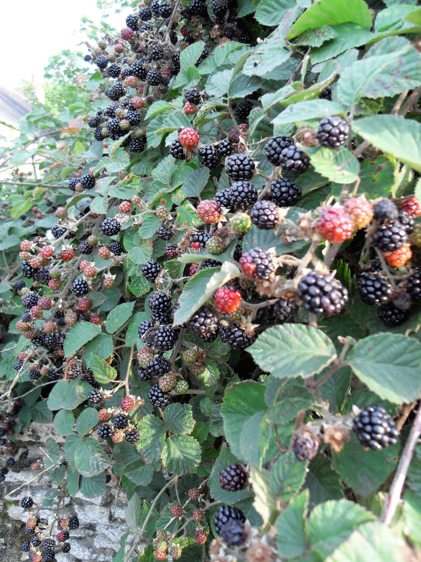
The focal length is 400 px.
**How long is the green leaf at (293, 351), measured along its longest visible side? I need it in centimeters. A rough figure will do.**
4 centimeters

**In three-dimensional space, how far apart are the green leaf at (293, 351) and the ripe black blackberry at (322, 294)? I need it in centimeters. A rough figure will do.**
3 centimeters

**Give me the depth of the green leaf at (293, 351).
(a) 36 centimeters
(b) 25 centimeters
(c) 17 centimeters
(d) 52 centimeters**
c

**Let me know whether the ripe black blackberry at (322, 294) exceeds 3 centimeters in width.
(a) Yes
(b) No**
b

